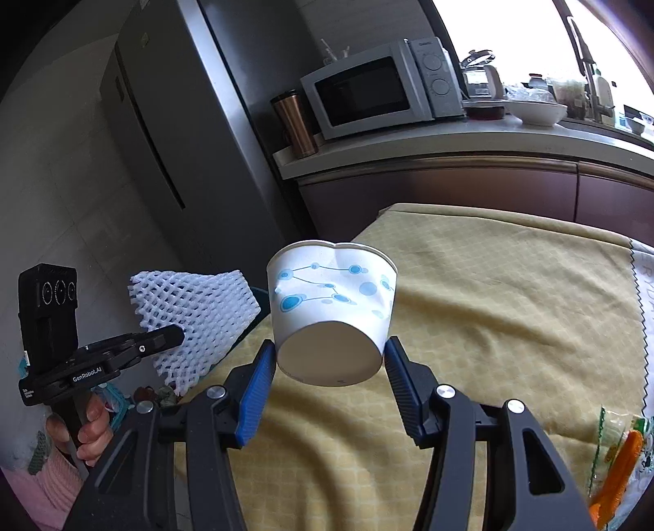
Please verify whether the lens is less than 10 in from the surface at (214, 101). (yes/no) no
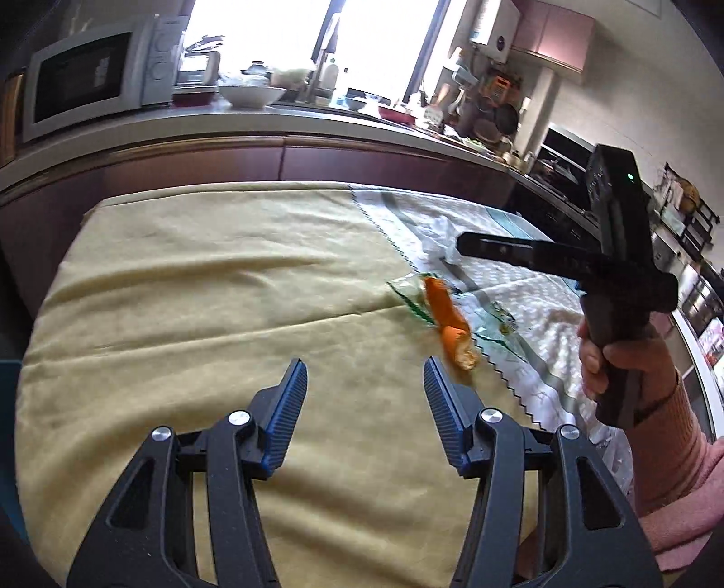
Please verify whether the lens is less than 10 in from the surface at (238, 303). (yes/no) yes
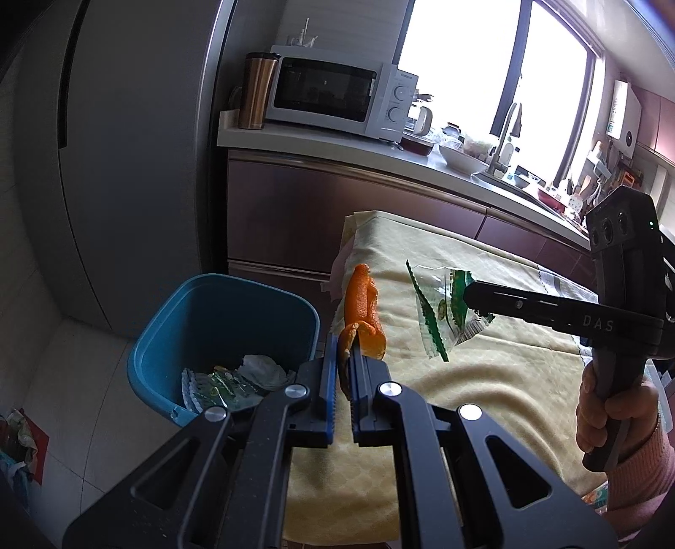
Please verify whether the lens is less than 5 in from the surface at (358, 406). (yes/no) yes
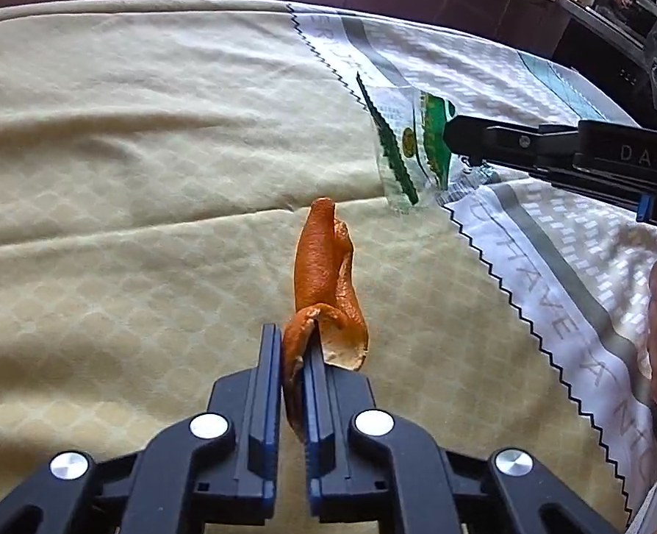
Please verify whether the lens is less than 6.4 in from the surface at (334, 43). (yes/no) no
